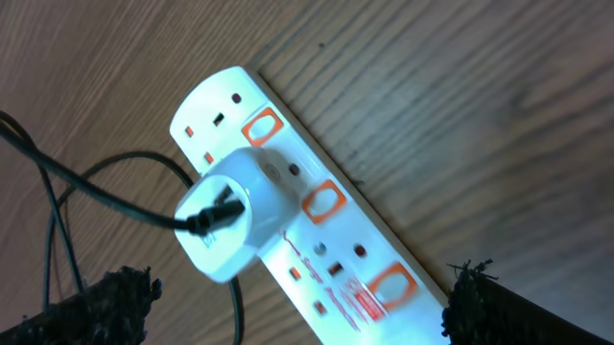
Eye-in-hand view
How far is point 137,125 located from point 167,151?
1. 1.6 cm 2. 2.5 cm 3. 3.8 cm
3
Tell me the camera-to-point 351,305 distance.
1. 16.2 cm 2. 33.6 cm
1
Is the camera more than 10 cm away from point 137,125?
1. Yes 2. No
1
